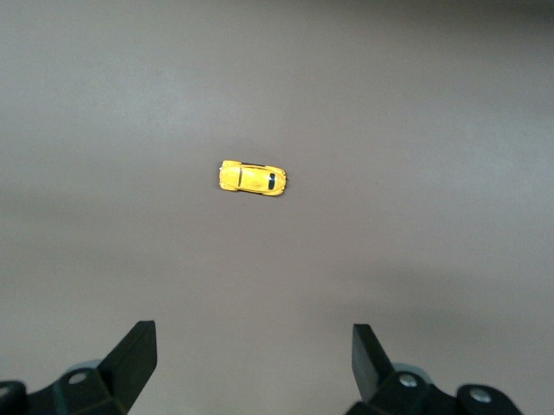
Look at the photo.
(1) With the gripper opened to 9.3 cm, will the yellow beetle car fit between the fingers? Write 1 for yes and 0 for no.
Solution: 1
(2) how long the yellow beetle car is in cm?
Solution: 10.4 cm or so.
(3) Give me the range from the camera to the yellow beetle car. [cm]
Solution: Roughly 52.2 cm.
